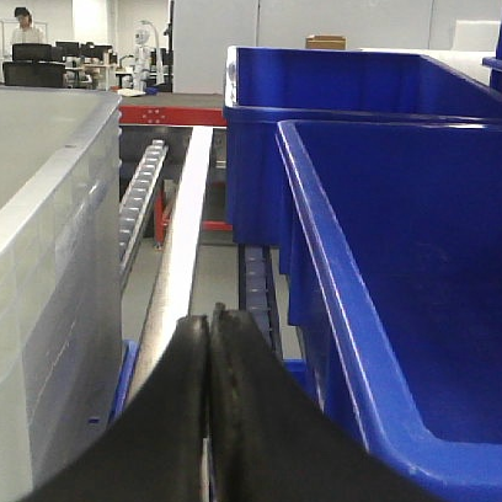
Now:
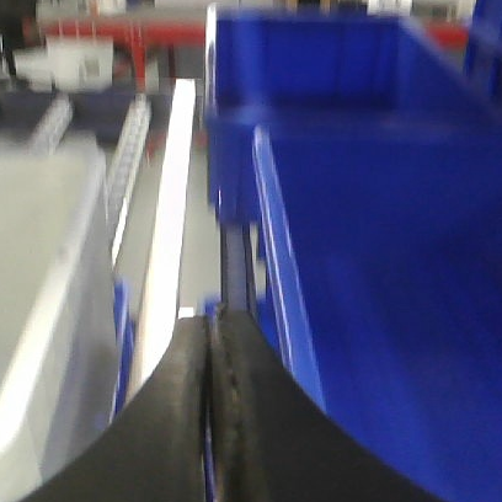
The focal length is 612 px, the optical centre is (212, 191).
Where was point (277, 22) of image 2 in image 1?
[297, 52]
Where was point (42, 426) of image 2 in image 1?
[31, 296]
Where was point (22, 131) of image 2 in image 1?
hidden
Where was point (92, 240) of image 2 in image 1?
[103, 160]
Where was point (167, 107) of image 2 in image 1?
[184, 144]
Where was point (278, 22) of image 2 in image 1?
[298, 52]
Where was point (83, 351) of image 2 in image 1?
[85, 278]
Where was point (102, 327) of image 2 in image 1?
[109, 283]
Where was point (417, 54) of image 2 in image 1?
[442, 80]
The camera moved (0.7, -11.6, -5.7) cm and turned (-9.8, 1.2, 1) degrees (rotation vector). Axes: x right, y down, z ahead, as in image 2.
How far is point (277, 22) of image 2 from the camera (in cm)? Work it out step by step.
Same point in image 1: (297, 52)
Lens distortion: small
Corrected for the turn = (297, 52) rotated by (9.8, -1.2, -1) degrees = (285, -65)
Parallax in y = -65 - 22 = -87 px
Pixels from centre = -65 - 191 = -256 px
Depth = (focal length * move down - pixels from centre * move ahead) / parallax = (612 * (-11.6) - (-256) * (-5.7)) / (-87) = (-7099.2 - 1459.2) / (-87) = -8558.4 / (-87) = 98.4 cm
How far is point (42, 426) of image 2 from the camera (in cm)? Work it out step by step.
Same point in image 1: (31, 296)
Lens distortion: small
Corrected for the turn = (31, 296) rotated by (9.8, -1.2, -1) degrees = (21, 194)
Parallax in y = 194 - 426 = -232 px
Pixels from centre = 194 - 191 = 3 px
Depth = (focal length * move down - pixels from centre * move ahead) / parallax = (612 * (-11.6) - 3 * (-5.7)) / (-232) = (-7099.2 - (-17.1)) / (-232) = -7082.1 / (-232) = 30.5 cm
